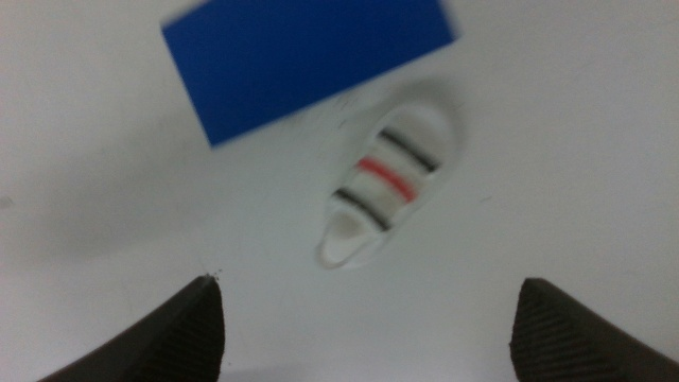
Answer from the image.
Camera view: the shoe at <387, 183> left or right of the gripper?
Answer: Right
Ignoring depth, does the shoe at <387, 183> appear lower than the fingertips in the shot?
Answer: No
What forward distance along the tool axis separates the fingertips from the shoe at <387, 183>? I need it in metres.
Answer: ~0.148 meters
